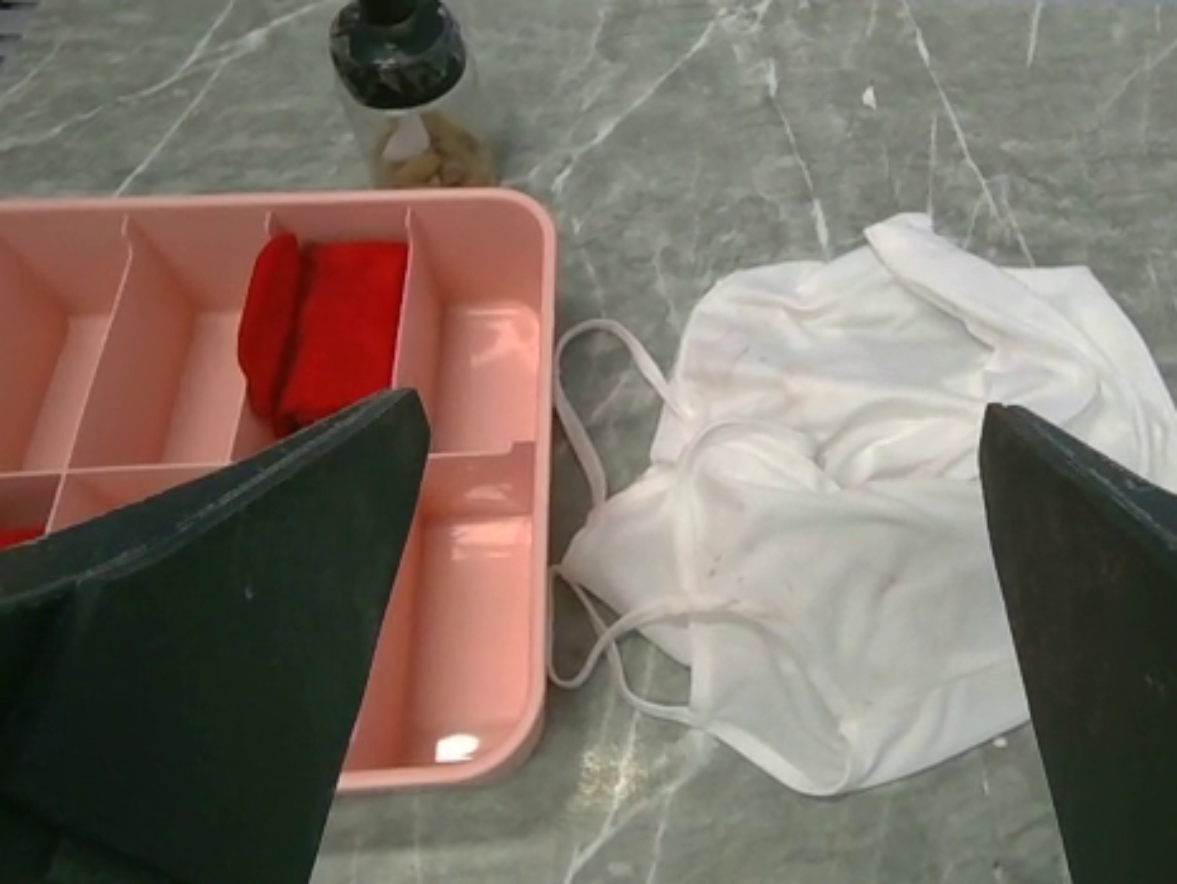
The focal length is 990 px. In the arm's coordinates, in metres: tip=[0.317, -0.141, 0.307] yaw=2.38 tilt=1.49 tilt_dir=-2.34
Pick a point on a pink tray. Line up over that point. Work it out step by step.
Pink tray: pixel (49, 383)
Where the gripper would land: (657, 769)
Error right in the picture: about -0.289 m
Error up in the picture: about 0.150 m
Picture right, in the arm's axes = (cos(yaw), sin(yaw)) = (cos(2.38), sin(2.38)) = (-0.724, 0.690)
Picture up, in the arm's axes = (-sin(yaw), cos(yaw)) = (-0.690, -0.724)
Move = error right * picture right + error up * picture up = -0.289 * (-0.724, 0.690) + 0.150 * (-0.690, -0.724) = (0.106, -0.308) m
Target = tip + move = (0.317, -0.141) + (0.106, -0.308) = (0.423, -0.449) m
Length of the move = sqrt(0.106^2 + (-0.308)^2) = 0.326 m
Lined up already (within 0.02 m)? 0.326 >= 0.02, so no
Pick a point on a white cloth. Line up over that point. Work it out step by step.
White cloth: pixel (798, 548)
Where the gripper would land: (657, 769)
Error right in the picture: about 0.052 m
Error up in the picture: about 0.080 m
Picture right, in the arm's axes = (cos(yaw), sin(yaw)) = (cos(2.38), sin(2.38)) = (-0.724, 0.690)
Picture up, in the arm's axes = (-sin(yaw), cos(yaw)) = (-0.690, -0.724)
Move = error right * picture right + error up * picture up = 0.052 * (-0.724, 0.690) + 0.080 * (-0.690, -0.724) = (-0.093, -0.022) m
Target = tip + move = (0.317, -0.141) + (-0.093, -0.022) = (0.224, -0.163) m
Length of the move = sqrt((-0.093)^2 + (-0.022)^2) = 0.096 m
Lined up already (within 0.02 m)? 0.096 >= 0.02, so no
